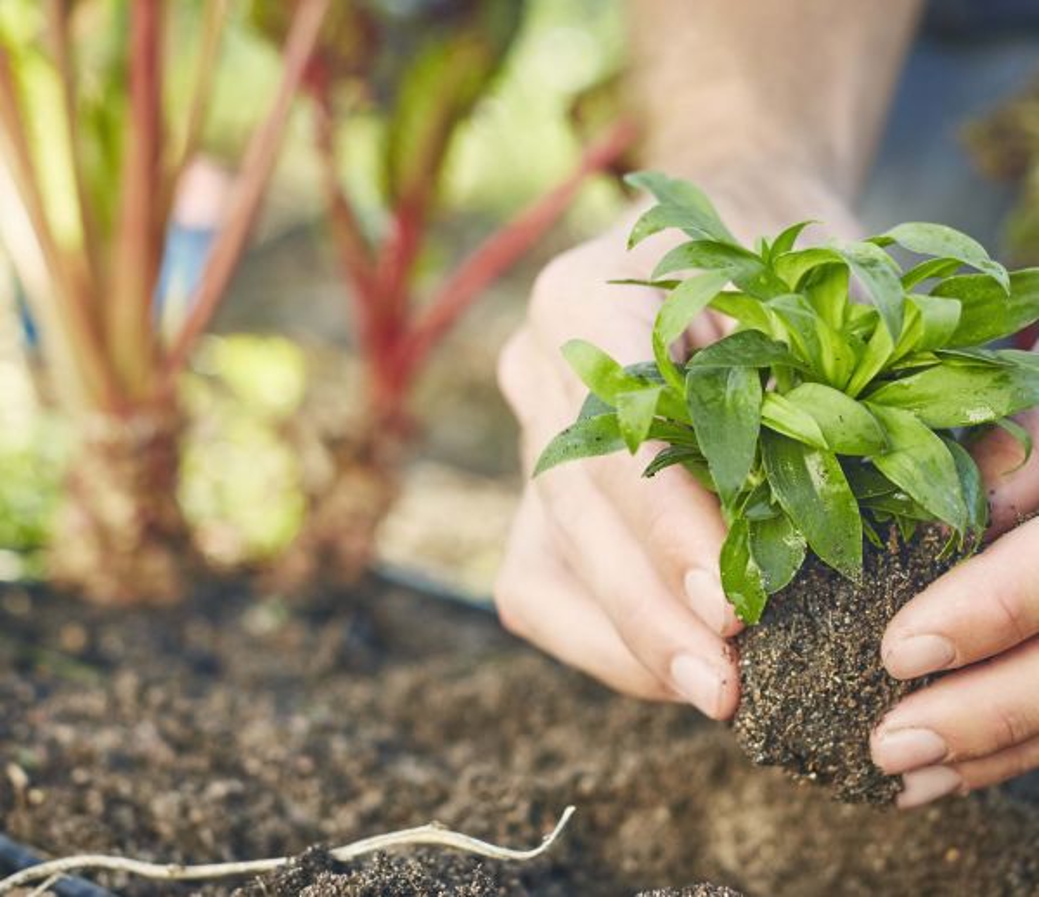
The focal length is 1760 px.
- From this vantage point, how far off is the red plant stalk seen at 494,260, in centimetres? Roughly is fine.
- Estimated at 57 centimetres.
